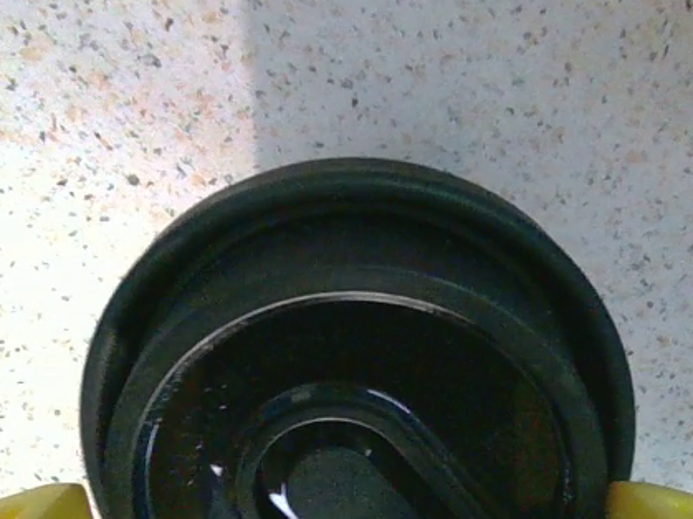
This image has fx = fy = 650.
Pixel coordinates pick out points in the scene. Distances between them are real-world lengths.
The Euclidean distance from pixel 568,506 to pixel 329,271 measures 4.3cm.
Relative to the camera, pixel 329,271 sits at a depth of 7.0cm.
By my estimate, pixel 549,195 is 20.3cm from the camera.
The distance between the lens and pixel 291,156 is 20.1cm.
Pixel 568,506 appears at a camera distance of 8.0cm.
From where the picture was taken, pixel 406,410 is about 7.6cm away.
The camera is separated from pixel 460,442 by 7.7cm.
The vector from pixel 549,195 to pixel 634,506 has a length of 13.3cm.
